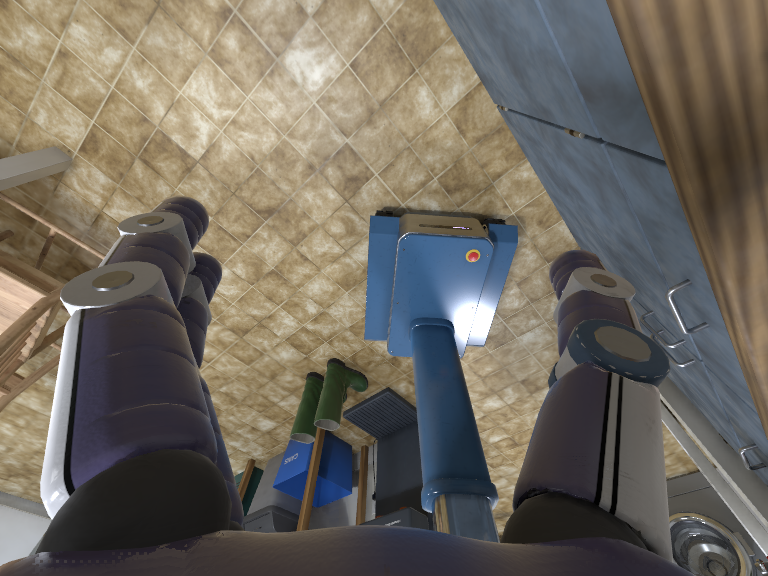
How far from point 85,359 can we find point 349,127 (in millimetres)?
1192

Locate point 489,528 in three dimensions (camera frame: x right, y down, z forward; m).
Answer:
(0.219, 0.499, 0.667)

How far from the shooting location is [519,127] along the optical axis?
2.876 feet

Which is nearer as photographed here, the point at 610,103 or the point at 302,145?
the point at 610,103

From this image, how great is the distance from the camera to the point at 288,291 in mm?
1493

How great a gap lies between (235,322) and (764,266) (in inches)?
67.64

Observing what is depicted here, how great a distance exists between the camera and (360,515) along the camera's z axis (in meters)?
1.868

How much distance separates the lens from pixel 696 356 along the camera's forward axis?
769mm

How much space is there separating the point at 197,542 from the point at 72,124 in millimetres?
1614

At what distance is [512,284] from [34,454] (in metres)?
3.485

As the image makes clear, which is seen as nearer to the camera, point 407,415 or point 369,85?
point 369,85

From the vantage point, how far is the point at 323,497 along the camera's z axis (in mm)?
2124

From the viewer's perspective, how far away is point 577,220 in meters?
0.968

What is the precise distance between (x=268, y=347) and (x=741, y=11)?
178.2 cm

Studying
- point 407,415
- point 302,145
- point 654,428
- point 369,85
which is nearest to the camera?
point 654,428

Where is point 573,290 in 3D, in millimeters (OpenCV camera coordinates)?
(62, 1, 105)

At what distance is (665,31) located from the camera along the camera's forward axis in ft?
0.808

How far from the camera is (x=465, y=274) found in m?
1.115

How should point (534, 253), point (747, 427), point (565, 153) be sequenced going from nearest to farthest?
1. point (565, 153)
2. point (747, 427)
3. point (534, 253)

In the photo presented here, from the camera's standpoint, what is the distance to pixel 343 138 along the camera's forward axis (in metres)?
1.120

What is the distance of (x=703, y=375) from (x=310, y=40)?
4.659 ft

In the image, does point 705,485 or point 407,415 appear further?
point 705,485

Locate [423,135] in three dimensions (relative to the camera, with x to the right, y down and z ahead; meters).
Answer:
(0.137, -0.528, 1.112)
